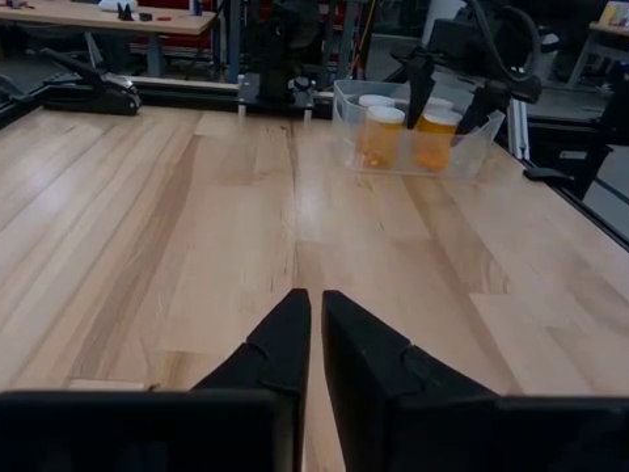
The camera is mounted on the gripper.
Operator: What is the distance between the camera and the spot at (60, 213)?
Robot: 15.4in
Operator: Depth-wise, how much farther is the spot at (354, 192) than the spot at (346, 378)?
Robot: 16.8in
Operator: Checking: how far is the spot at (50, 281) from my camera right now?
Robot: 12.2in
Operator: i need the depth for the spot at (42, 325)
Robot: 10.7in
